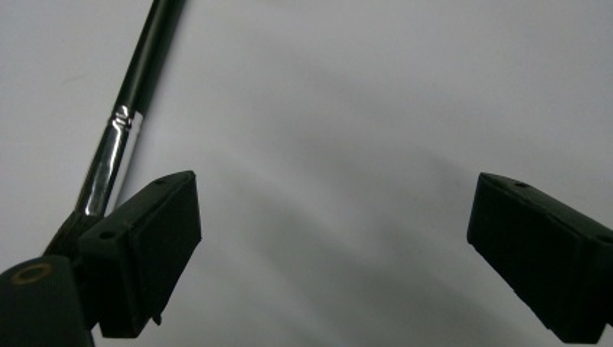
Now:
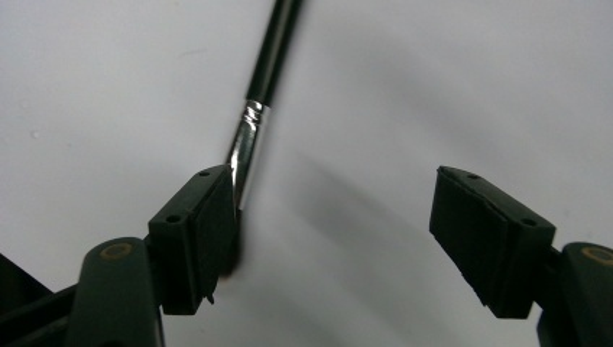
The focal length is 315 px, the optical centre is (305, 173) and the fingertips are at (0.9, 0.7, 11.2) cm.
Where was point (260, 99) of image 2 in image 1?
[129, 103]
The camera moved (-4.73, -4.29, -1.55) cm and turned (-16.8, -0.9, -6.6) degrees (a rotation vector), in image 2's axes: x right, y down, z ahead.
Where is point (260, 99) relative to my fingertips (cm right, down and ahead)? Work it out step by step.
Match in image 1: (129, 103)
Lens distortion: small
With the camera's turn undone = (129, 103) rotated by (16.8, 0.9, 6.6) degrees = (129, -26)
Disparity in x = 129 − 260 = -131 px
Pixels from centre = 129 − 305 = -176 px
Depth = (focal length × move right − pixels from centre × move ahead) ÷ disparity = (315 × (-4.73) − (-176) × (-1.55)) ÷ (-131) = (-1489.95 − 272.8) ÷ (-131) = -1762.75 ÷ (-131) = 13.5 cm
Right of the camera = (x − centre x) × depth ÷ focal length = (260 − 305) × 13.5 ÷ 315 = -1.9 cm
Down from the camera = (y − centre y) × depth ÷ focal length = (99 − 173) × 13.5 ÷ 315 = -3.2 cm
Offset = (right, down, depth) − fingertips = (-1.9, -3.2, 13.5) − (0.9, 0.7, 11.2) = (-2.8, -3.9, 2.3) cm
Would the fingertips close on that exact spot? no
